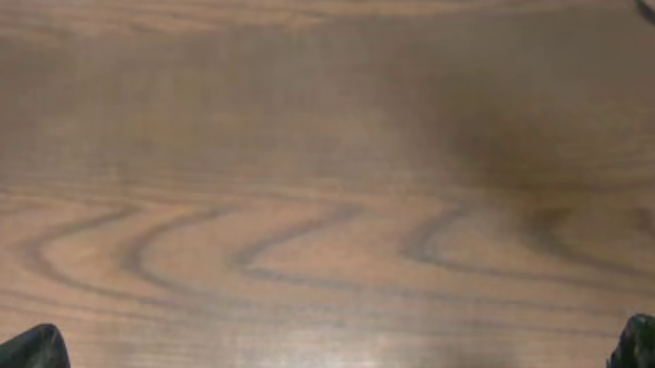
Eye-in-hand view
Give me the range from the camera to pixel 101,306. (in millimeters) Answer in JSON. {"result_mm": 459}
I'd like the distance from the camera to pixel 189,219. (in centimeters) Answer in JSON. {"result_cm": 46.9}
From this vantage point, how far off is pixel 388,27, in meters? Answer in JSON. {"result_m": 0.494}
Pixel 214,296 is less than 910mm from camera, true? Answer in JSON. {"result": true}
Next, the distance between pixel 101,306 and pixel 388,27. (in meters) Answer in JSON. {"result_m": 0.348}
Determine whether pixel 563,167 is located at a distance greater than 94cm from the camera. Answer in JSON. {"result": false}
